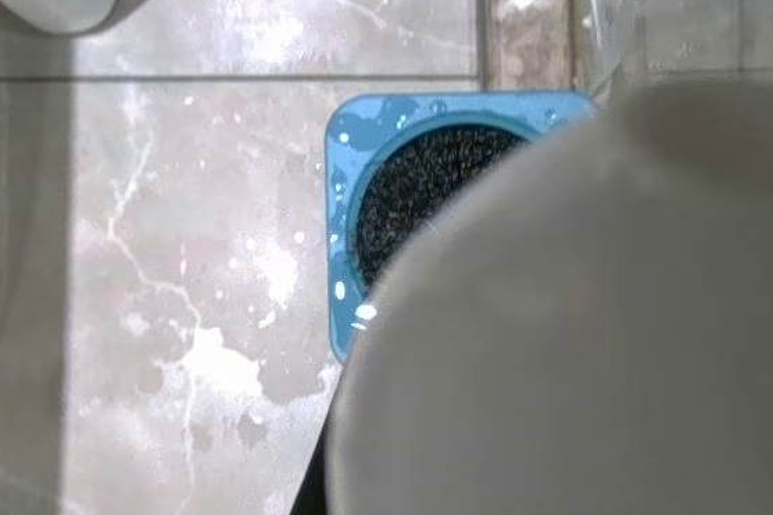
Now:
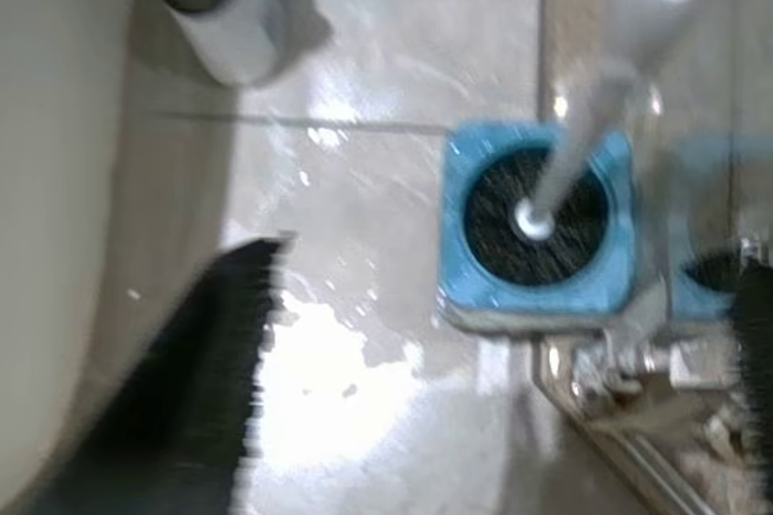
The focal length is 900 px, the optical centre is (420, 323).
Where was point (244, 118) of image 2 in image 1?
[84, 77]
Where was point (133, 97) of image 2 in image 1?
out of view
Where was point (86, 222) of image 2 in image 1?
out of view
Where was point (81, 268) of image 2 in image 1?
out of view
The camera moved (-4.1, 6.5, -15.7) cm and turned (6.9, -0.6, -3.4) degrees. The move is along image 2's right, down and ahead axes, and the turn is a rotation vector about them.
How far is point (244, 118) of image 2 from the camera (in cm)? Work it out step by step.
Same point in image 1: (84, 77)
Lens distortion: small
With the camera's turn undone = (84, 77) rotated by (-6.9, 0.6, 3.4) degrees = (115, 172)
Parallax in x = 115 − 244 = -129 px
Pixels from centre = 115 − 420 = -305 px
Depth = (focal length × move right − pixels from centre × move ahead) / parallax = (900 × (-4.1) − (-305) × (-15.7)) / (-129) = (-3690 − 4788.5) / (-129) = -8478.5 / (-129) = 65.7 cm
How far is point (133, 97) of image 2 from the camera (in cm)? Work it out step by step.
Same point in image 1: out of view, so can't triangulate
Estimated depth ≈ 64.8 cm
